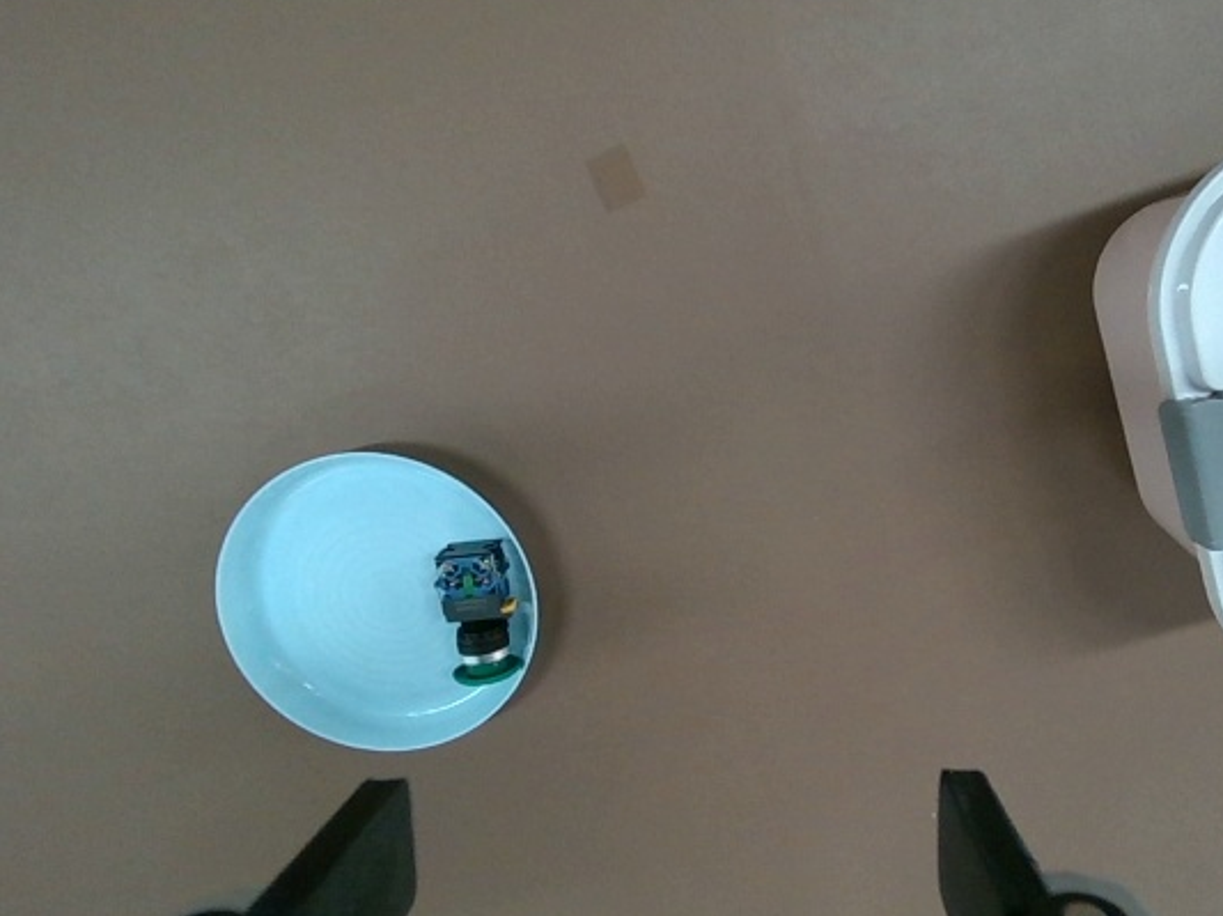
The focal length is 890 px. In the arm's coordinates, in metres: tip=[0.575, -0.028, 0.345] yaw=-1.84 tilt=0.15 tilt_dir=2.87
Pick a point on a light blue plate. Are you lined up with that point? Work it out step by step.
Light blue plate: at (340, 637)
Spot straight below the gripper: (718, 417)
Gap right in the image ≈ -0.229 m
Gap up in the image ≈ -0.130 m
Image right, in the arm's axes = (cos(yaw), sin(yaw)) = (cos(-1.84), sin(-1.84)) = (-0.266, -0.964)
Image up, in the arm's axes = (-sin(yaw), cos(yaw)) = (0.964, -0.266)
Move = gap right × image right + gap up × image up = -0.229 × (-0.266, -0.964) + (-0.130) × (0.964, -0.266) = (-0.064, 0.255) m
Target = tip + move = (0.575, -0.028) + (-0.064, 0.255) = (0.511, 0.227) m
Distance to move = √((-0.064)² + 0.255²) = 0.263 m
Lined up (within 0.02 m)? 0.263 ≥ 0.02, so no
